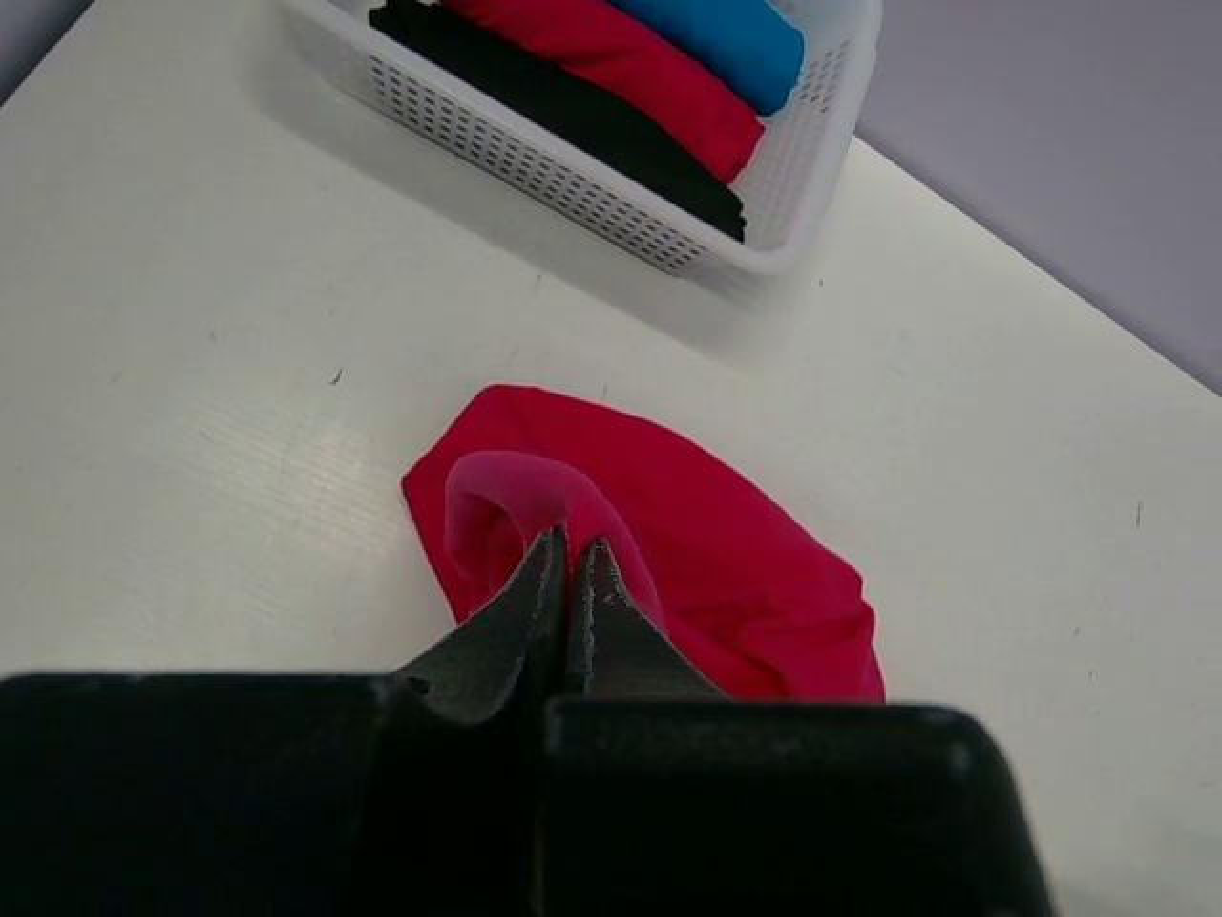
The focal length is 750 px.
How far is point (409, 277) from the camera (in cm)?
46.6
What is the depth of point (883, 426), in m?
0.573
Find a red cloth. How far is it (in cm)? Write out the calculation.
Position in the image: (760, 606)
Edge pixels: (406, 479), (868, 606)
Size in pixels = sqrt((868 - 406)^2 + (606 - 479)^2) = 479 px
True size ≈ 30.9 cm
Depth = focal length * true size / size in pixels = 750 * 30.9 / 479 = 48.4 cm
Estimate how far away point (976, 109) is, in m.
0.561
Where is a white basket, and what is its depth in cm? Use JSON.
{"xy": [787, 182], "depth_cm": 48.5}
